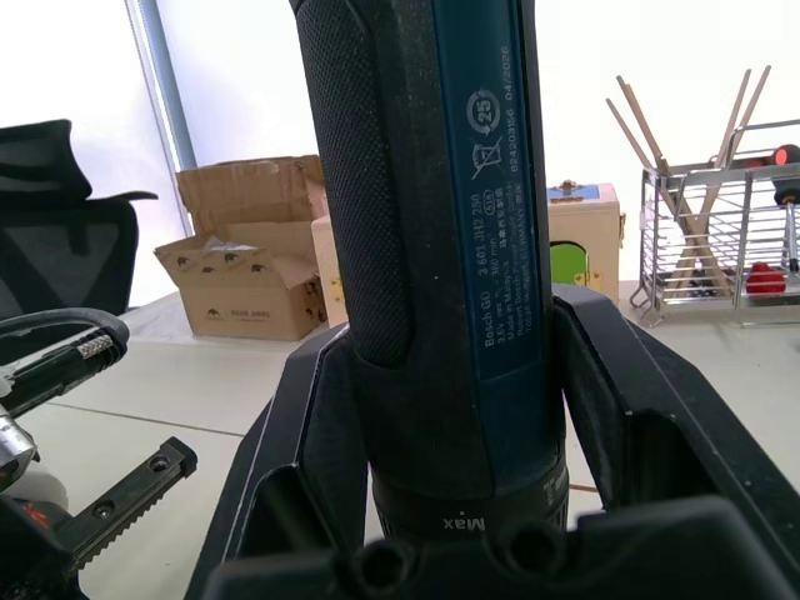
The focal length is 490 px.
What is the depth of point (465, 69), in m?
0.062
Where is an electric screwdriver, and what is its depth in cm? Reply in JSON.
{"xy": [423, 86], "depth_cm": 6.1}
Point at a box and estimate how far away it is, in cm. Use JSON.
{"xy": [248, 288], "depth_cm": 53.0}
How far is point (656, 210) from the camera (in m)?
0.443
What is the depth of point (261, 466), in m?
0.061
